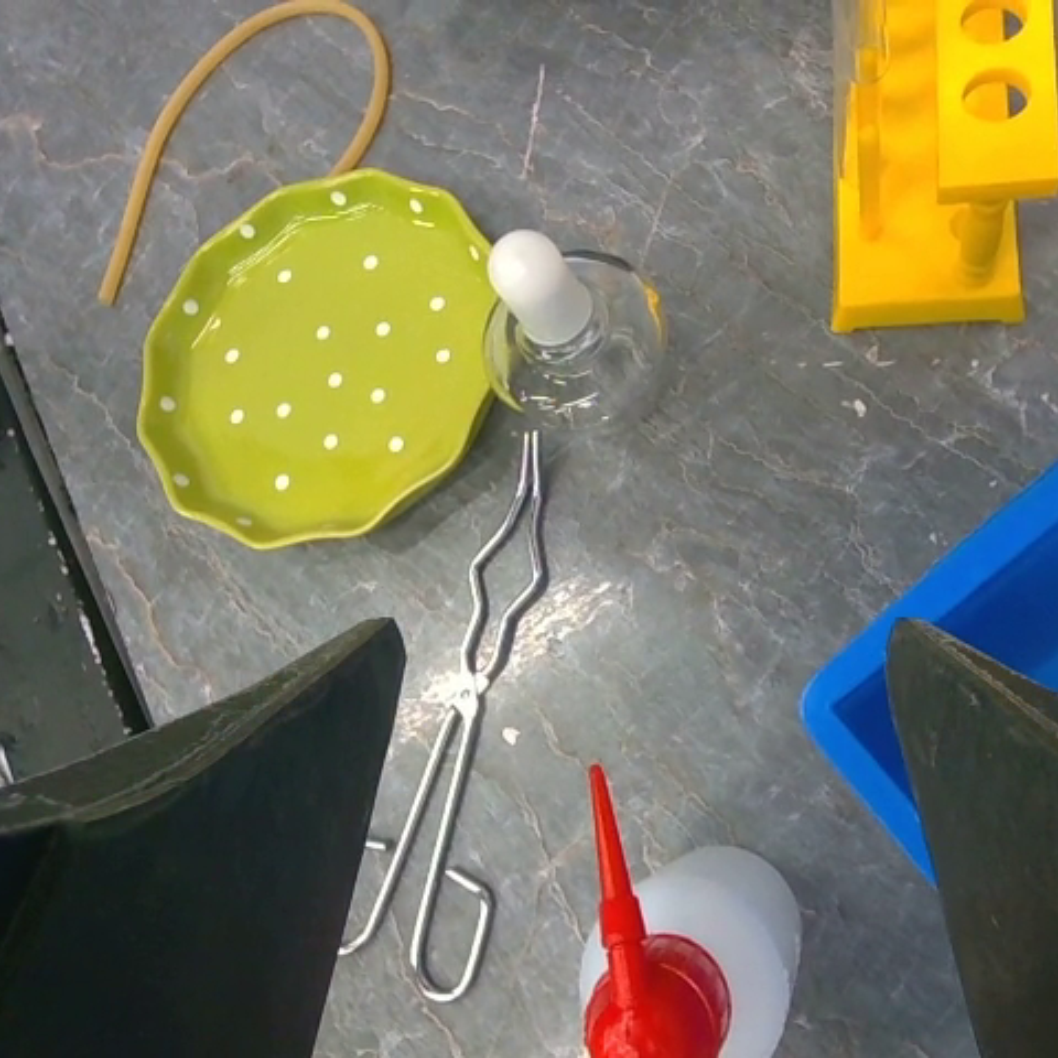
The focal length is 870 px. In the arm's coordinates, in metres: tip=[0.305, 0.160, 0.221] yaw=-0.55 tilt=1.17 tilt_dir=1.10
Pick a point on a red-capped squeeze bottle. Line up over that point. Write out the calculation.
Red-capped squeeze bottle: pixel (693, 948)
Going straight down, the gripper lands at: (748, 733)
Gap right in the picture ≈ -0.006 m
Gap up in the picture ≈ -0.061 m
Picture right, in the arm's axes = (cos(yaw), sin(yaw)) = (cos(-0.55), sin(-0.55)) = (0.853, -0.523)
Picture up, in the arm's axes = (-sin(yaw), cos(yaw)) = (0.523, 0.853)
Move = gap right * picture right + gap up * picture up = -0.006 * (0.853, -0.523) + (-0.061) * (0.523, 0.853) = (-0.037, -0.049) m
Target = tip + move = (0.305, 0.160) + (-0.037, -0.049) = (0.268, 0.111) m
Distance to move = sqrt((-0.037)^2 + (-0.049)^2) = 0.061 m
Lined up to begin with (within 0.02 m)? 0.061 >= 0.02, so no
